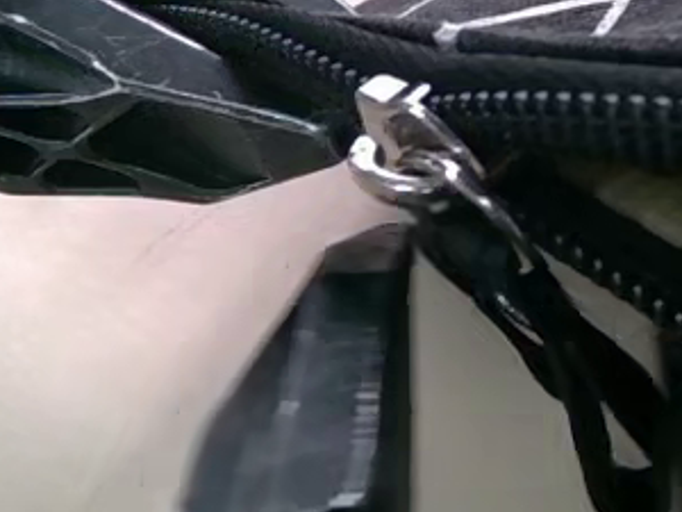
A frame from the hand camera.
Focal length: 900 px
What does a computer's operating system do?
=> It manages the computer's hardware and lets other programs run on it.
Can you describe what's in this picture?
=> A close-up shows a dark fabric item with a partly open black zipper, a silver slider with a black cord pull, and dark gripper-like parts over a pale surface.
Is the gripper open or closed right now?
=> It looks open.
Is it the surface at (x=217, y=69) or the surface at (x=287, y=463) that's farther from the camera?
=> the surface at (x=217, y=69)
